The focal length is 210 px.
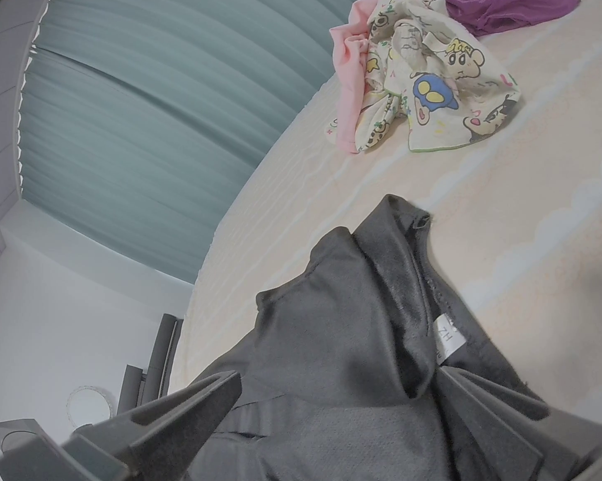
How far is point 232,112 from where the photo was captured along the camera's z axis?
134.1cm

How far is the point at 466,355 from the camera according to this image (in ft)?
0.24

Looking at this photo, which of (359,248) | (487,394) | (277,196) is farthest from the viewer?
(277,196)

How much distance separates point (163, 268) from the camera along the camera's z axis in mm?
2296

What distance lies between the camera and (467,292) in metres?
0.09

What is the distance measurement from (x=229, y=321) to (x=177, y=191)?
1719 mm

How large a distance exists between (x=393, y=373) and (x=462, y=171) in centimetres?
13.9

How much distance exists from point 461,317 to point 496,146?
120 millimetres

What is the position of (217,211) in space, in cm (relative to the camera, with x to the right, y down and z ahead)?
(-73.4, -26.3, 186.9)

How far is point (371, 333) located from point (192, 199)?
77.96 inches

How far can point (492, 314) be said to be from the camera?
0.07 metres

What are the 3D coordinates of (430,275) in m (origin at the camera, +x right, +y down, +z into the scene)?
(0.074, 0.019, 0.108)

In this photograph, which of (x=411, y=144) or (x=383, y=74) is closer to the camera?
(x=411, y=144)

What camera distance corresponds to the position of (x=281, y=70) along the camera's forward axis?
1.18m

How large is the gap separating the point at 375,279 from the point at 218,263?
0.75m

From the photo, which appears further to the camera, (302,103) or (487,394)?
(302,103)

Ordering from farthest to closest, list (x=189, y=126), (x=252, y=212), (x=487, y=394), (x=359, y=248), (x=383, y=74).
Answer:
(x=189, y=126)
(x=252, y=212)
(x=383, y=74)
(x=359, y=248)
(x=487, y=394)

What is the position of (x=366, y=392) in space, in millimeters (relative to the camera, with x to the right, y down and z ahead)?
(33, 82, 95)

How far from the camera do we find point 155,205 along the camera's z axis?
1.79m

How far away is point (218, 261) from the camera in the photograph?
0.80 meters

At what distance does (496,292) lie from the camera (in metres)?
0.08

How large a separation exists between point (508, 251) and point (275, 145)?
1.16 metres
